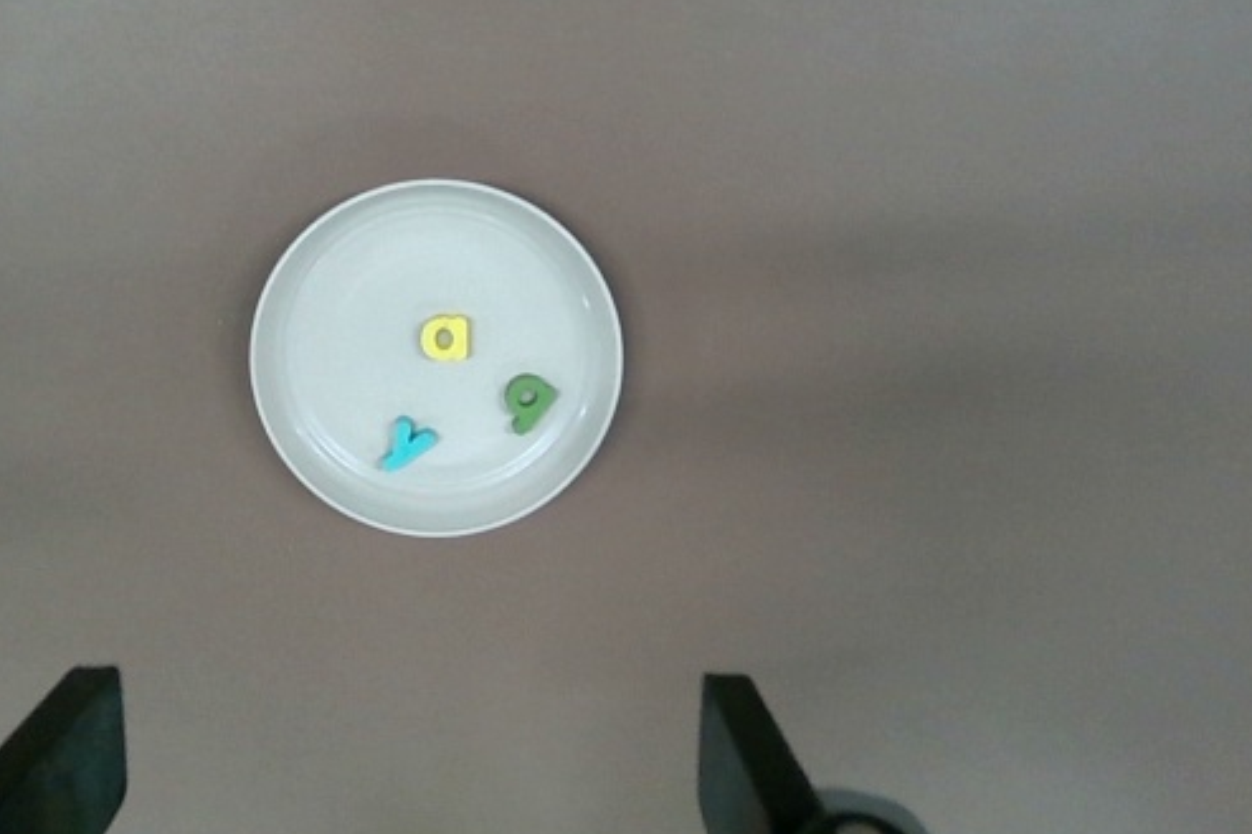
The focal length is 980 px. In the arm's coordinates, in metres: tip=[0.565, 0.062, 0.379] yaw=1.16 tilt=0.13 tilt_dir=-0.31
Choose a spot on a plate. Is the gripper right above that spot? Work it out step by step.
Plate: at (437, 358)
Where the gripper would land: (449, 281)
Error right in the image ~ -0.008 m
Error up in the image ~ -0.042 m
Image right, in the arm's axes = (cos(yaw), sin(yaw)) = (cos(1.16), sin(1.16)) = (0.399, 0.917)
Image up, in the arm's axes = (-sin(yaw), cos(yaw)) = (-0.917, 0.399)
Move = error right * image right + error up * image up = -0.008 * (0.399, 0.917) + (-0.042) * (-0.917, 0.399) = (0.035, -0.024) m
Target = tip + move = (0.565, 0.062) + (0.035, -0.024) = (0.600, 0.038) m
Distance to move = sqrt(0.035**2 + (-0.024)**2) = 0.042 m
Lined up (within 0.02 m)? 0.042 >= 0.02, so no
